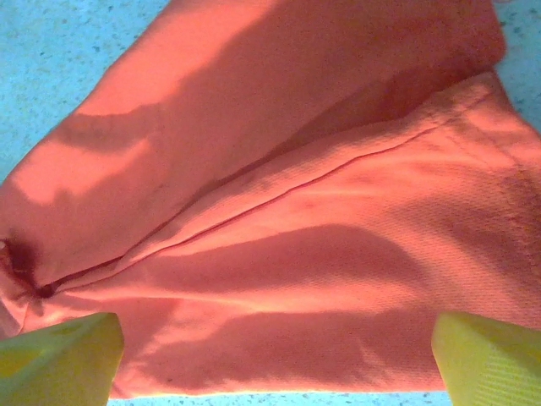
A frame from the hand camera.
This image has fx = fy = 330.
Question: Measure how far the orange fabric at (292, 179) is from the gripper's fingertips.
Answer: around 6.9 cm

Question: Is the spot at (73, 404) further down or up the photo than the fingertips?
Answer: down

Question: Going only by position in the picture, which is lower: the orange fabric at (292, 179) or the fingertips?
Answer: the fingertips

